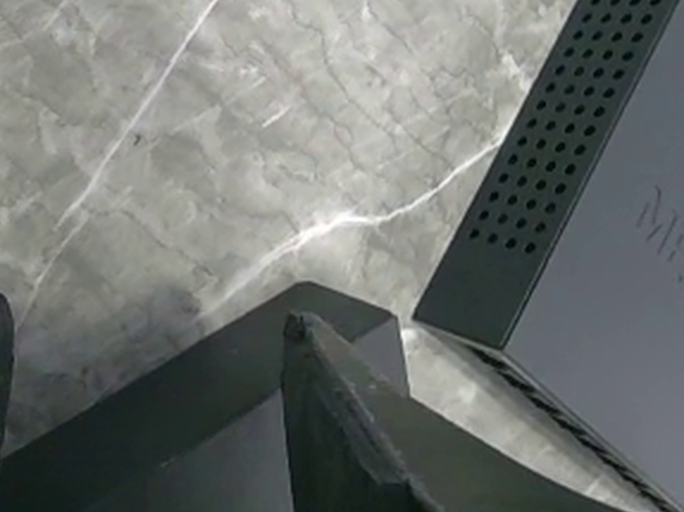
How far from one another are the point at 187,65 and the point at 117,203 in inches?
1.07

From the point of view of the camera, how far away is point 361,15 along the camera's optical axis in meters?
0.188

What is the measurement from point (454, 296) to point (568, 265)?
2.5cm

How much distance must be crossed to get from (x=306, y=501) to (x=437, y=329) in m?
0.093

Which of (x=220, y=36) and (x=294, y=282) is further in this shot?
(x=294, y=282)

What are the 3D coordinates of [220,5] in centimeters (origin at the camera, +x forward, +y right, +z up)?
(16.3, -2.2, 4.5)

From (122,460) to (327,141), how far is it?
7.6 centimetres

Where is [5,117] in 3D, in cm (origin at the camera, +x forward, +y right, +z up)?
(14.0, -5.3, 2.2)

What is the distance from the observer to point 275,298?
0.613 feet

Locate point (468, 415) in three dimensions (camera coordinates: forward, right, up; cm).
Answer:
(24.3, 3.0, -4.0)

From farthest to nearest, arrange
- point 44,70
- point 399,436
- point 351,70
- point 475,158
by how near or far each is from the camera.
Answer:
point 475,158, point 351,70, point 44,70, point 399,436

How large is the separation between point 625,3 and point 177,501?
0.155 metres

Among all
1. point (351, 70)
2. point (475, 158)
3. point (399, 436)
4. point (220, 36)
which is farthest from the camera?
point (475, 158)

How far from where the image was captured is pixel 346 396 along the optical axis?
0.108m

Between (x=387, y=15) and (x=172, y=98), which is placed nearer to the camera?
(x=172, y=98)

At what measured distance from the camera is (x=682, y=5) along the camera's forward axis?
8.70 inches

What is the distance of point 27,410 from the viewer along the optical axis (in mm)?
154

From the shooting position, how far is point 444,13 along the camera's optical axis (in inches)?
8.04

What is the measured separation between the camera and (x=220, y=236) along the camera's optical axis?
0.575 feet

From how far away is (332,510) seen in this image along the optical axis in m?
0.105

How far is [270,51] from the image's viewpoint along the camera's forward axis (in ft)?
0.569

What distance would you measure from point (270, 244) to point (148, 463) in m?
0.054

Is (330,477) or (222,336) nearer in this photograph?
(330,477)
